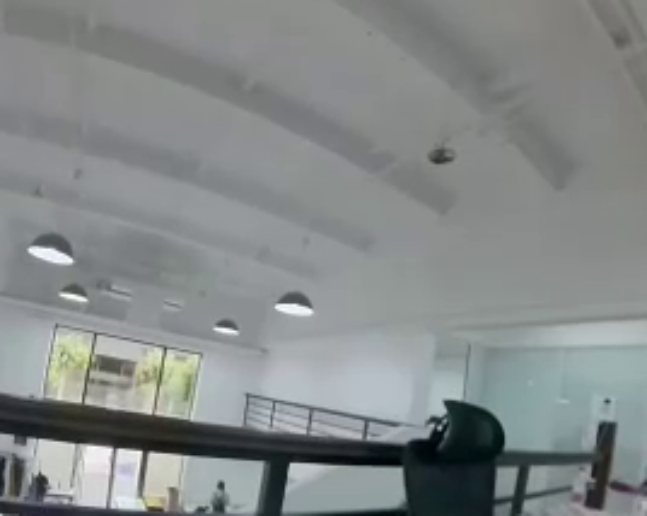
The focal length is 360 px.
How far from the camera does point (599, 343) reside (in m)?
4.346

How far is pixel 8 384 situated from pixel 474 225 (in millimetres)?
6936

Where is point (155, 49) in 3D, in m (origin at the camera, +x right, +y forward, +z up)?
(-1.327, 2.858, 1.835)

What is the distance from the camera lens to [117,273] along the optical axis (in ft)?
17.252

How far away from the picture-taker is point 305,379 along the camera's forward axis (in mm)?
5428

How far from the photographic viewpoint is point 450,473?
90.2cm

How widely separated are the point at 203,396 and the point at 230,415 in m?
0.539

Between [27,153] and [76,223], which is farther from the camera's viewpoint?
[76,223]

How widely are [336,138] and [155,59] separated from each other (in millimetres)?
1785

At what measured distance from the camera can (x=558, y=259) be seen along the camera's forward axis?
348.7 centimetres

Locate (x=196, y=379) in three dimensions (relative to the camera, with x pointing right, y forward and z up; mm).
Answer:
(-2023, 5330, -1890)

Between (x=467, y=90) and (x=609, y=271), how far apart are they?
6.672ft

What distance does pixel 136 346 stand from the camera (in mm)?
5211

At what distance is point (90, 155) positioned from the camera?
142.13 inches

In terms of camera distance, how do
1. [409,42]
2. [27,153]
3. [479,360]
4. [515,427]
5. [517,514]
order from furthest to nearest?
[479,360] → [515,427] → [27,153] → [409,42] → [517,514]

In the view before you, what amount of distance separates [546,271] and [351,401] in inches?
116.92

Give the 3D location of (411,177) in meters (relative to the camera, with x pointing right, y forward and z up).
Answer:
(0.959, 4.119, 0.900)

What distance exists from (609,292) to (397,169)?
2380 mm

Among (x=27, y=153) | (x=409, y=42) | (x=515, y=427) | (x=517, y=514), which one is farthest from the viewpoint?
(x=515, y=427)

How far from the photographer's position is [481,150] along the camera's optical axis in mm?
3498

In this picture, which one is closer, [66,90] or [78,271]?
[66,90]

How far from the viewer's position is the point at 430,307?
4408 millimetres

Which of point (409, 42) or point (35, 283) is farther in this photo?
point (35, 283)
